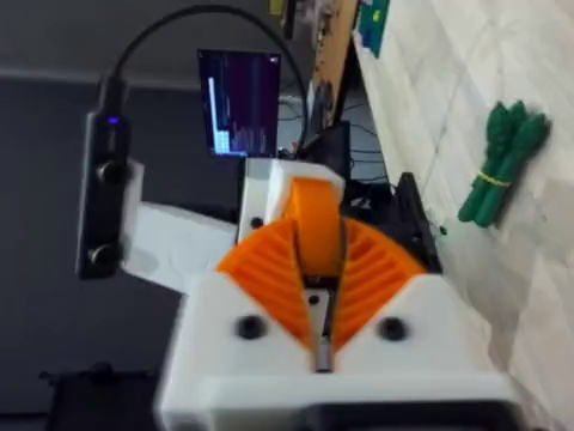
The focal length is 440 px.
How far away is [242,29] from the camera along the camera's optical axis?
3.531 metres

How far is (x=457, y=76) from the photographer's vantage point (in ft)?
1.335

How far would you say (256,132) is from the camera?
238.3cm

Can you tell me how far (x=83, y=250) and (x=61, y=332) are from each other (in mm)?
2239

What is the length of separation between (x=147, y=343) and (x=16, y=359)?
0.580 m

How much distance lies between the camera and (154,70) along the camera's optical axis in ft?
12.673

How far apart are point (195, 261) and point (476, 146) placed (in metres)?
0.251

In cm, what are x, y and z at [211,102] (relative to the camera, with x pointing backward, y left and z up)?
(-224.6, 38.6, 57.8)

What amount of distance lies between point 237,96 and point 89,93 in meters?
2.061

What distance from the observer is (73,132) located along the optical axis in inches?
131.85

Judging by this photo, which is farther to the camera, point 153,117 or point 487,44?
point 153,117

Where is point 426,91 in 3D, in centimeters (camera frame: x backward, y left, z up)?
(-48.0, -15.6, 13.9)

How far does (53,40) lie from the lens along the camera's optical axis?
3440mm

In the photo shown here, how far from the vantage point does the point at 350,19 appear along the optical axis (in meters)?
1.392

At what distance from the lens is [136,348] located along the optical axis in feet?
7.351

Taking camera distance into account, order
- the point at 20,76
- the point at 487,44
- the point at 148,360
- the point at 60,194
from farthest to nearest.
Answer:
the point at 20,76 > the point at 60,194 > the point at 148,360 > the point at 487,44

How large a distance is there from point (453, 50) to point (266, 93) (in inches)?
73.10

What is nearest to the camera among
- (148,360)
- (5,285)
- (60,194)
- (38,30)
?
(148,360)

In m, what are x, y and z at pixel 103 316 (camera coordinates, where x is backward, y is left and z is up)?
(-2.350, 0.957, -0.529)

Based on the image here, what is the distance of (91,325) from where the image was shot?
2.309 metres

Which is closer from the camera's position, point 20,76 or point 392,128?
point 392,128

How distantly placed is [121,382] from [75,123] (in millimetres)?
2369

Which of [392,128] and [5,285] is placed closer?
[392,128]
